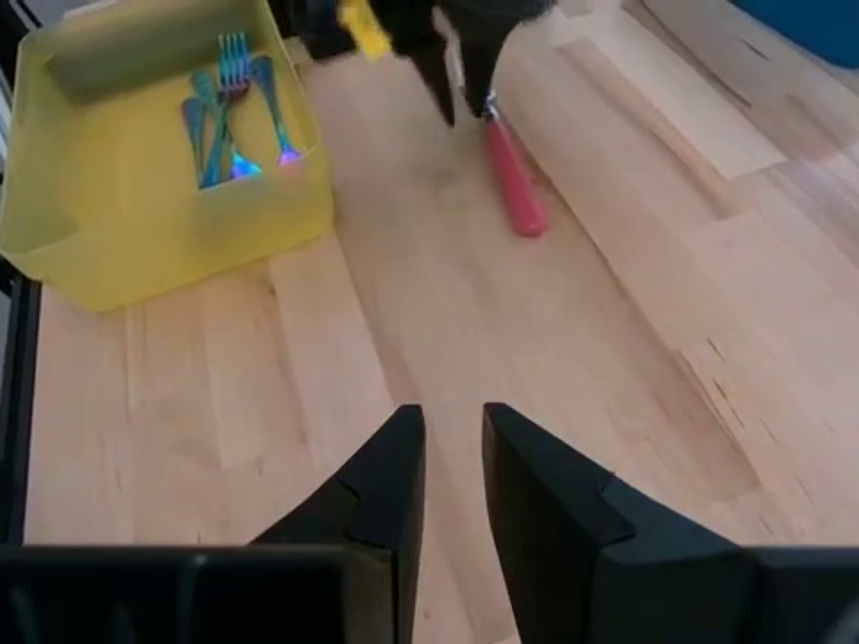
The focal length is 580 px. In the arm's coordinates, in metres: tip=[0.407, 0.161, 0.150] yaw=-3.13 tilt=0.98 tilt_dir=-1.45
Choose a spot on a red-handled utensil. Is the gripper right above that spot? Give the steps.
Red-handled utensil: at (514, 179)
Spot straight below the gripper: (495, 593)
Gap right in the image ≈ 0.034 m
Gap up in the image ≈ 0.239 m
Image right, in the arm's axes = (cos(yaw), sin(yaw)) = (cos(-3.13), sin(-3.13)) = (-1.000, -0.012)
Image up, in the arm's axes = (-sin(yaw), cos(yaw)) = (0.012, -1.000)
Move = gap right * image right + gap up * image up = 0.034 * (-1.000, -0.012) + 0.239 * (0.012, -1.000) = (-0.031, -0.239) m
New position = tip + move = (0.407, 0.161) + (-0.031, -0.239) = (0.376, -0.078) m
Distance to move = sqrt((-0.031)^2 + (-0.239)^2) = 0.241 m
Lined up (within 0.02 m)? 0.241 >= 0.02, so no
